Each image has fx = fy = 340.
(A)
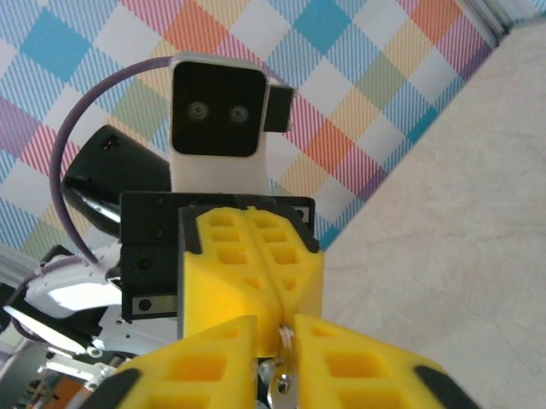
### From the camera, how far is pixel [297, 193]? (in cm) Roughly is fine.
about 75 cm

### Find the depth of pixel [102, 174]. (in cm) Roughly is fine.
about 21 cm

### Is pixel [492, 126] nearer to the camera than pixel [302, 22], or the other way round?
pixel [492, 126]

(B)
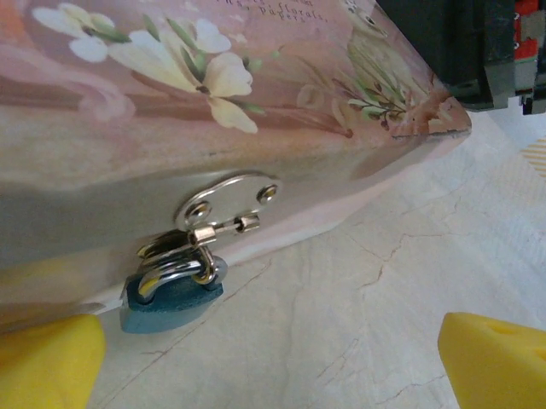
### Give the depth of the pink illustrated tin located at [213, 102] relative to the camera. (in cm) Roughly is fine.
about 6 cm

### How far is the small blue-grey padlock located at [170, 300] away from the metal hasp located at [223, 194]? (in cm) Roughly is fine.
about 4 cm

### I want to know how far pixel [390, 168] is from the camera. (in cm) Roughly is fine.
about 11 cm

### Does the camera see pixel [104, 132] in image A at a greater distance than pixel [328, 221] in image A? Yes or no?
no

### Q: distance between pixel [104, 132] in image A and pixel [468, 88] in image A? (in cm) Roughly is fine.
about 69 cm

